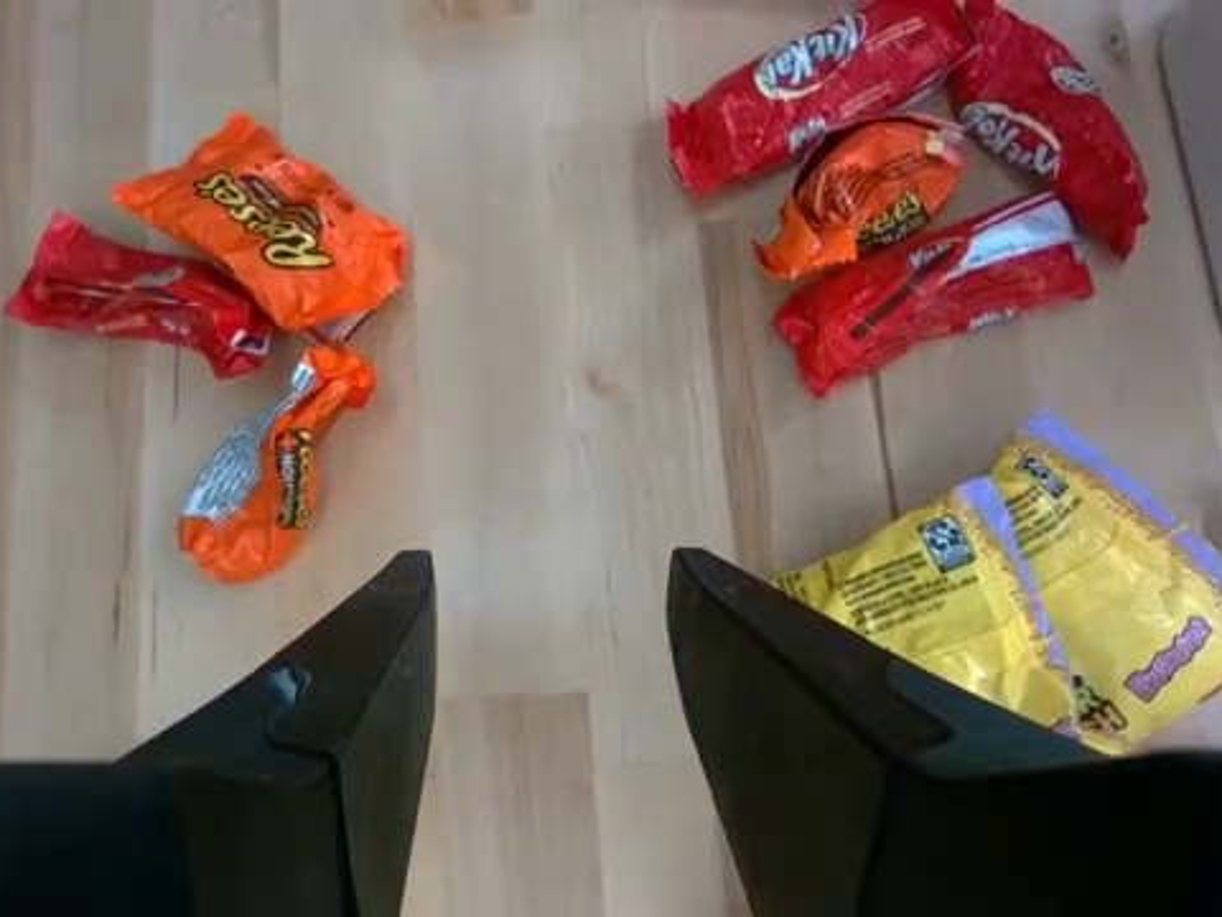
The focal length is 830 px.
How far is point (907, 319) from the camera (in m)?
0.223
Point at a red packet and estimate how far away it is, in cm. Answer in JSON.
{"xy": [110, 291], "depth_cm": 25.1}
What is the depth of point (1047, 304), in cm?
23.3
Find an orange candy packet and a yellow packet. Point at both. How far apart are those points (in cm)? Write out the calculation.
Orange candy packet: pixel (248, 202), depth ≈ 24.6 cm
Yellow packet: pixel (1174, 625), depth ≈ 19.9 cm
Difference in the image plane ≈ 26.5 cm
Depth difference = 24.6 − 19.9 = 4.7 cm
Straight-line distance = √(difference in the image plane² + depth difference²) = √(26.5² + 4.7²) = 26.9 cm
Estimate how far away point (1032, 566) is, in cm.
20.4
